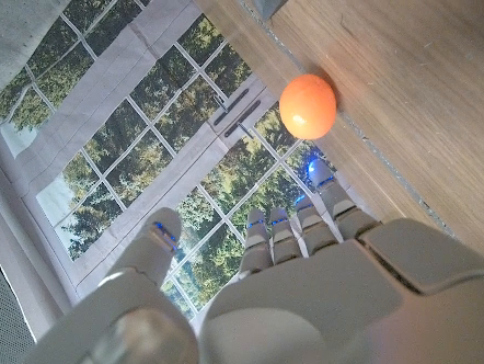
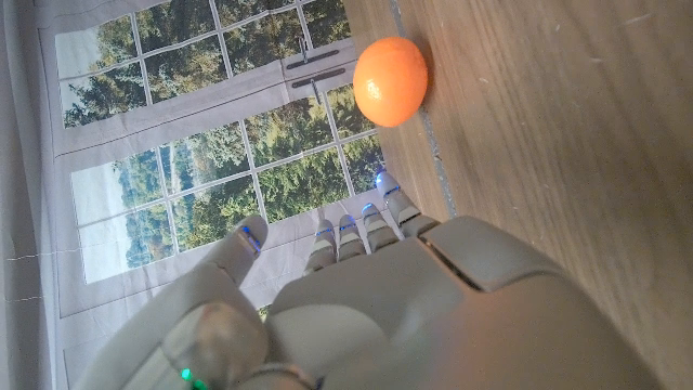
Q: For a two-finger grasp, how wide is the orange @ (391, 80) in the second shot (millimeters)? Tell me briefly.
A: 70 millimetres or so.
